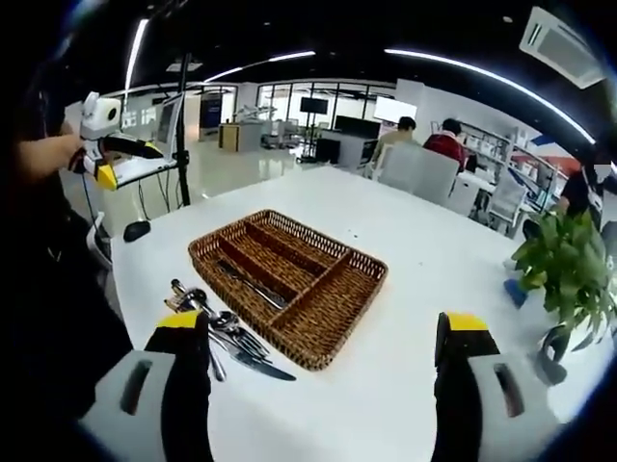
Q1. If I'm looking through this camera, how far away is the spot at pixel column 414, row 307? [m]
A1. 0.367 meters

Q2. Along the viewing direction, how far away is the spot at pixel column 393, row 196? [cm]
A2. 95.1 centimeters

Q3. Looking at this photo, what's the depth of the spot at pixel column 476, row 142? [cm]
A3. 355.8 centimeters

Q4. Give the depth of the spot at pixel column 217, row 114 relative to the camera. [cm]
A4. 537.7 centimeters

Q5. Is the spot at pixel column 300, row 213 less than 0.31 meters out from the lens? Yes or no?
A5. no

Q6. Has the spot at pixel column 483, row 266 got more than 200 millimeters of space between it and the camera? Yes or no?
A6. yes

